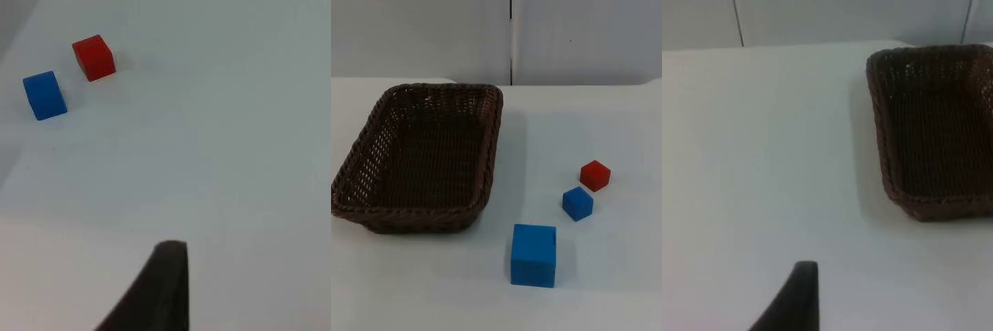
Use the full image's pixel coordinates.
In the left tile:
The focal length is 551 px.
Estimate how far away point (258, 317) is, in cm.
38.9
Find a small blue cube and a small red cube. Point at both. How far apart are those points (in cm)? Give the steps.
Small blue cube: pixel (44, 94), depth: about 49.5 cm
Small red cube: pixel (94, 58), depth: about 52.5 cm
Offset across the image: about 5.3 cm
Depth offset = 52.5 - 49.5 = 3.0 cm
Straight-line distance = sqrt(offset across the image^2 + depth offset^2) = sqrt(5.3^2 + 3.0^2) = 6.1 cm
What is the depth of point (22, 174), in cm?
47.3
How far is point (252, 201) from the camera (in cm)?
45.1
